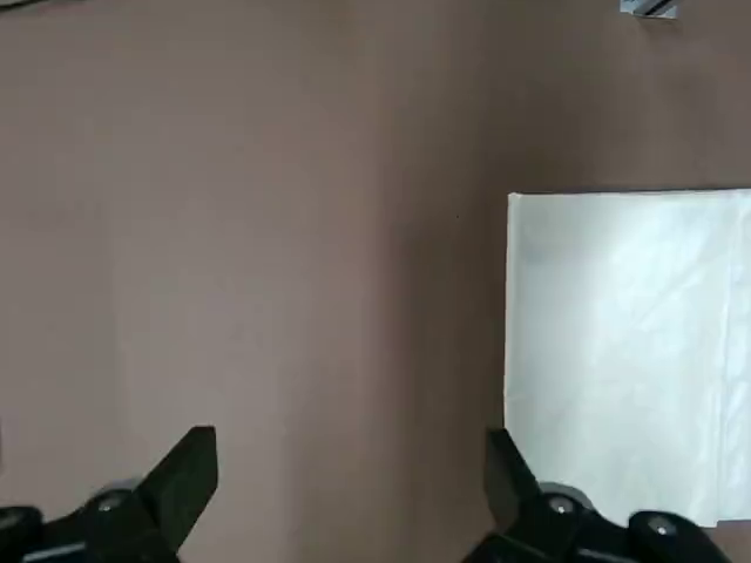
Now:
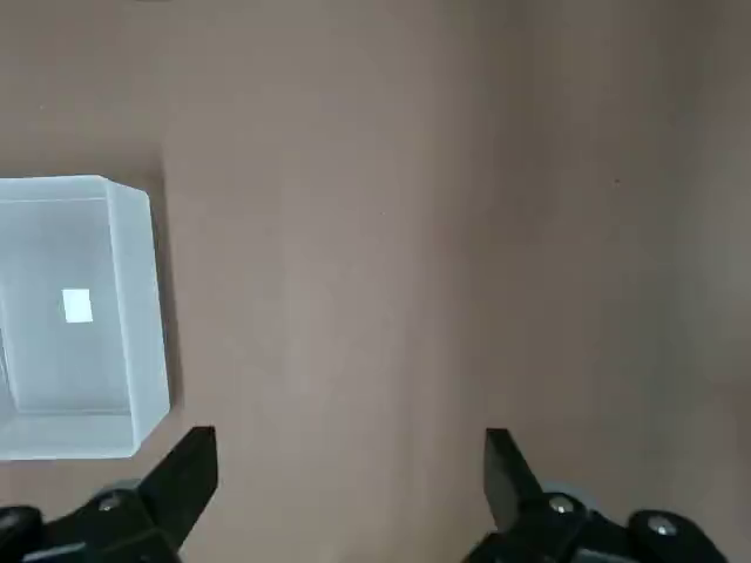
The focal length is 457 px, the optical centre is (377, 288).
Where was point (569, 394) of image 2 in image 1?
[423, 430]
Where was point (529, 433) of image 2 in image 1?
[386, 472]
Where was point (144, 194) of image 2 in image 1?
out of view
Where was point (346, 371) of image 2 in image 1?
[190, 417]
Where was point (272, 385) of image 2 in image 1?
[108, 436]
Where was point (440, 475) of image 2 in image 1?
[296, 521]
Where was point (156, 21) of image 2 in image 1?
out of view
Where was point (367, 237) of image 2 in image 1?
[206, 275]
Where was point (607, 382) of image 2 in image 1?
[460, 416]
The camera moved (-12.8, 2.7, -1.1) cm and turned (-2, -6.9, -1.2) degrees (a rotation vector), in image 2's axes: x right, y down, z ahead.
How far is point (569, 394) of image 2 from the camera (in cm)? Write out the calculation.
In image 1: (423, 430)
Lens distortion: small
With the camera's turn undone = (423, 430) rotated by (2, 6.9, 1.2) degrees = (476, 417)
Parallax in x = 476 - 569 = -93 px
Pixels from centre = 476 - 377 = 99 px
Depth = (focal length · move right - pixels from centre · move ahead) / parallax = (457 · (-12.8) - 99 · (-1.1)) / (-93) = (-5849.6 - (-108.9)) / (-93) = -5740.7 / (-93) = 61.7 cm
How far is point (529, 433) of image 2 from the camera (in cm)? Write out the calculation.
In image 1: (386, 472)
Lens distortion: small
With the camera's turn undone = (386, 472) rotated by (2, 6.9, 1.2) degrees = (437, 456)
Parallax in x = 437 - 529 = -92 px
Pixels from centre = 437 - 377 = 60 px
Depth = (focal length · move right - pixels from centre · move ahead) / parallax = (457 · (-12.8) - 60 · (-1.1)) / (-92) = (-5849.6 - (-66)) / (-92) = -5783.6 / (-92) = 62.9 cm
